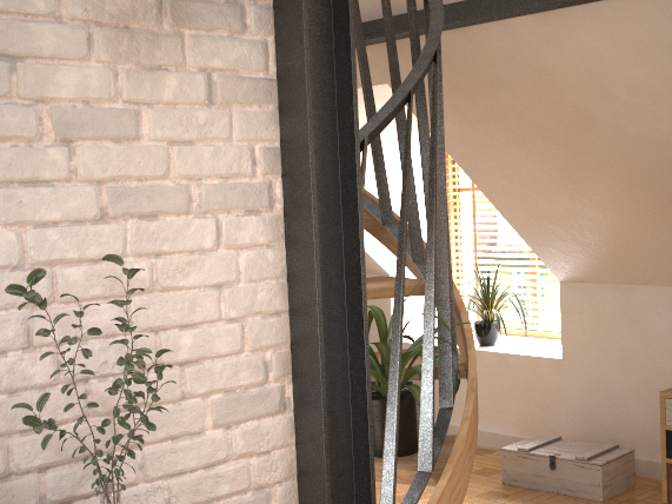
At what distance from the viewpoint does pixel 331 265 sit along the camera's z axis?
2234mm

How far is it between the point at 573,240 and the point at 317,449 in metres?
3.74

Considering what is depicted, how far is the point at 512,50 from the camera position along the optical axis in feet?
14.7

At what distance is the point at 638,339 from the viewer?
18.8 ft

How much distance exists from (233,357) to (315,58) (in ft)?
2.12

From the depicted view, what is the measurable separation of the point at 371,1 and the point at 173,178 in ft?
9.38

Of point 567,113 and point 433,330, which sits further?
point 567,113

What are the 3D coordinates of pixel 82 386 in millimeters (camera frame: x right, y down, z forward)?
(-455, 243, 1906)

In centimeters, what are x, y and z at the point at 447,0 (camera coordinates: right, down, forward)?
(47, -106, 441)

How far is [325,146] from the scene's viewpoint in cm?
222

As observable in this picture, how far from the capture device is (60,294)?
6.15ft

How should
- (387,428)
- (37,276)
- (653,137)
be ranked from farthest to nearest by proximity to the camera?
(653,137) > (387,428) > (37,276)

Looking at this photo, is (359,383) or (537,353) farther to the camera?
(537,353)

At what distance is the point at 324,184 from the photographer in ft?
7.28

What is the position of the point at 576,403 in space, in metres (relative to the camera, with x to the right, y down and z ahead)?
(1.42, 0.89, 6.09)

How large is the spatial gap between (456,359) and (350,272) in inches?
41.5

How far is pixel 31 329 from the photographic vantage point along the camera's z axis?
72.5 inches

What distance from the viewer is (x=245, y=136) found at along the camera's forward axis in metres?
2.13

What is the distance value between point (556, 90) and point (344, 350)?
2.67 m

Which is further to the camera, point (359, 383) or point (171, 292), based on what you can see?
point (359, 383)

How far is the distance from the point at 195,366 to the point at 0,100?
620 millimetres

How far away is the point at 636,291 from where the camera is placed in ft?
18.8

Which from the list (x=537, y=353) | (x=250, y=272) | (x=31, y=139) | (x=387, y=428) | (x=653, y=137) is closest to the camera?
(x=31, y=139)
